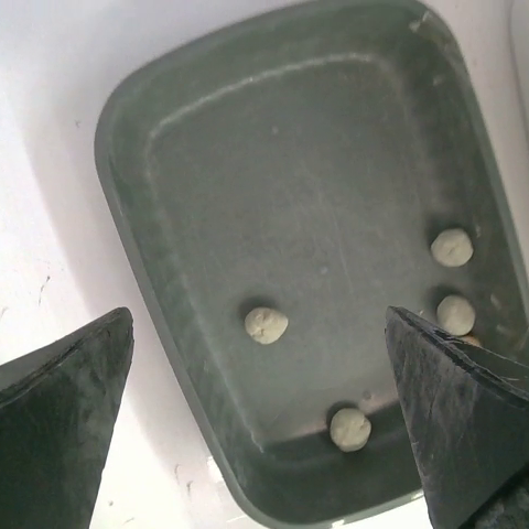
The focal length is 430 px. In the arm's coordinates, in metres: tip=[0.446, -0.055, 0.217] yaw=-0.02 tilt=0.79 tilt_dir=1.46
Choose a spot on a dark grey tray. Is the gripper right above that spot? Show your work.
Dark grey tray: pixel (287, 162)
Where the gripper would land: (239, 267)
Gap right in the picture ≈ 0.039 m
Gap up in the picture ≈ 0.084 m
Picture right, in the arm's axes = (cos(yaw), sin(yaw)) = (cos(-0.02), sin(-0.02)) = (1.000, -0.020)
Picture up, in the arm's axes = (-sin(yaw), cos(yaw)) = (0.020, 1.000)
Move = gap right × picture right + gap up × picture up = 0.039 × (1.000, -0.020) + 0.084 × (0.020, 1.000) = (0.041, 0.083) m
New position = tip + move = (0.446, -0.055) + (0.041, 0.083) = (0.487, 0.028) m
Distance to move = √(0.041² + 0.083²) = 0.093 m
Lined up (within 0.02 m)? 0.093 ≥ 0.02, so no
